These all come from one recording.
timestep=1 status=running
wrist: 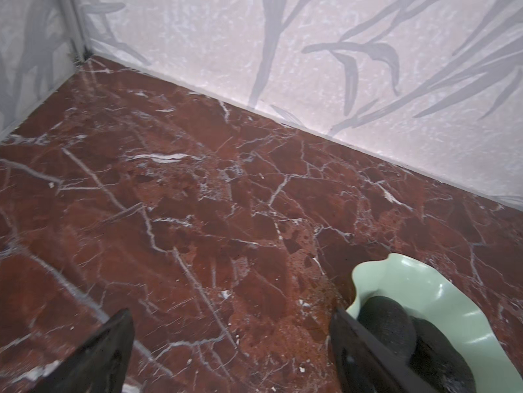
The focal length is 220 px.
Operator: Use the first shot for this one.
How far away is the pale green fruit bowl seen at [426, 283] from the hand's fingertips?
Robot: 0.360 meters
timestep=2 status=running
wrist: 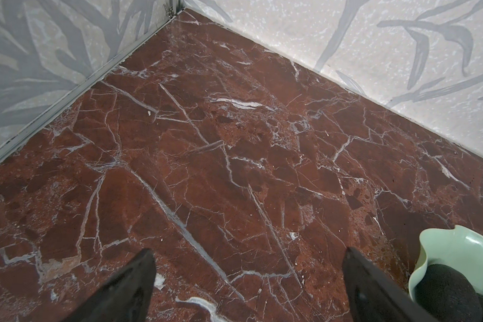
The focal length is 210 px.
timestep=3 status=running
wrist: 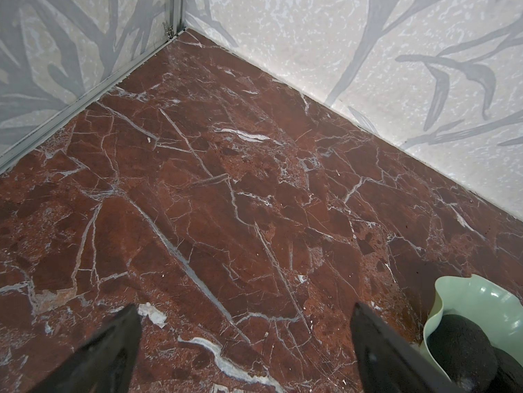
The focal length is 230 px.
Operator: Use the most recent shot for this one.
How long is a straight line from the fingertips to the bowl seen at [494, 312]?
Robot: 0.426 meters
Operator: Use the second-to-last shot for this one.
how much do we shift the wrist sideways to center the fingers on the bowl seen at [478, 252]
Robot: right by 0.334 meters
